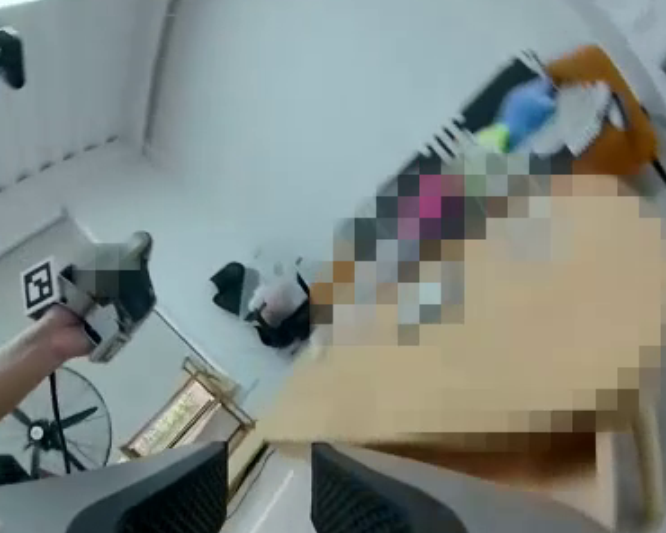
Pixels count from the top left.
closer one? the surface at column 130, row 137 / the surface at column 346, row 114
The surface at column 346, row 114 is nearer the lens.
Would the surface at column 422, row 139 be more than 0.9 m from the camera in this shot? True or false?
true
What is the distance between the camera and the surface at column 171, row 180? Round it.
The camera is 2.4 m from the surface at column 171, row 180.
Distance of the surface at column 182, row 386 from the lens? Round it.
About 1.6 m from the camera.
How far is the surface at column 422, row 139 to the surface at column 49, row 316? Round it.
About 1.8 m apart.
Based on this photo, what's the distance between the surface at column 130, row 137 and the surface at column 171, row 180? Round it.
Approximately 0.7 m.
